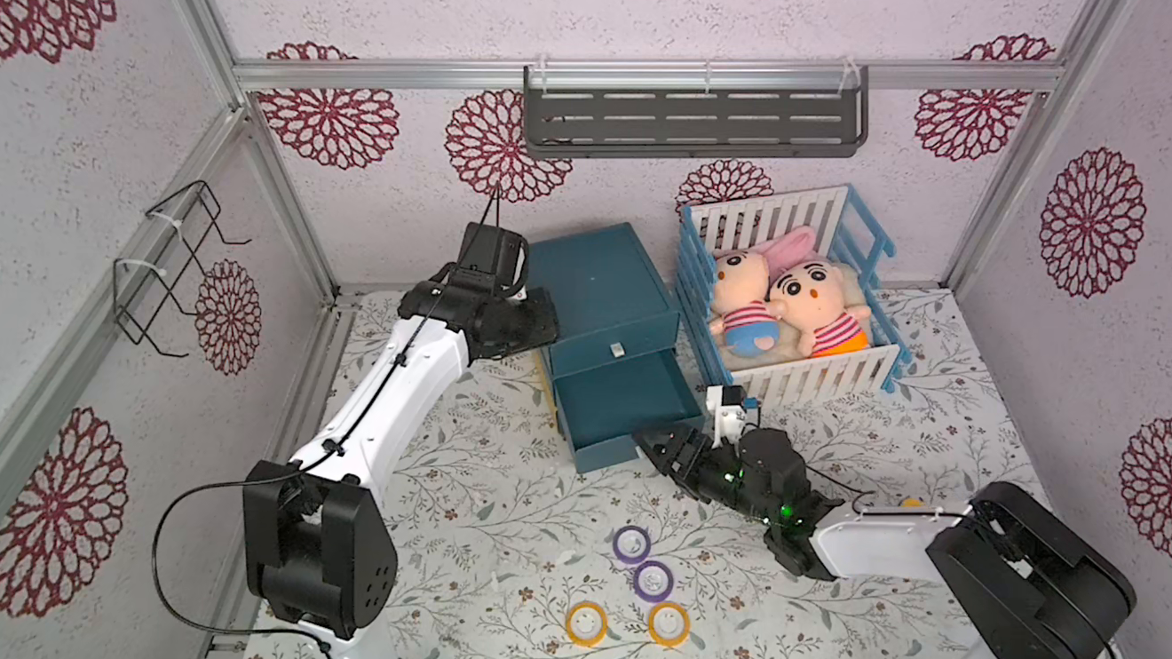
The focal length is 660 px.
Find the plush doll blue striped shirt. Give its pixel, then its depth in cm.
(753, 331), 103.8 cm
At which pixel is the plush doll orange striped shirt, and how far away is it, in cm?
(811, 297), 102.0 cm
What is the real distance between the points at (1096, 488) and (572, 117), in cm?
92.9
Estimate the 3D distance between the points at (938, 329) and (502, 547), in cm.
84.4
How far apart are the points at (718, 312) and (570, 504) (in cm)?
38.2
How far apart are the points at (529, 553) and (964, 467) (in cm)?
66.2
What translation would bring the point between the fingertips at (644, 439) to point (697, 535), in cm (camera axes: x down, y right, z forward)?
14.3, 7.8, 5.4
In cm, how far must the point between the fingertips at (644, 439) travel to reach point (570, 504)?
17.3
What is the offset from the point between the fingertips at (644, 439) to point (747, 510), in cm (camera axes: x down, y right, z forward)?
6.6, 11.2, -11.6
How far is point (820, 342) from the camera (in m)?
1.04
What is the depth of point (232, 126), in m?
0.93
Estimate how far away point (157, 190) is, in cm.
82.2
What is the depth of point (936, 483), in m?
0.98
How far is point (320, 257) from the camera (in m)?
1.21
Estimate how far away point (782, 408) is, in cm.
106.7
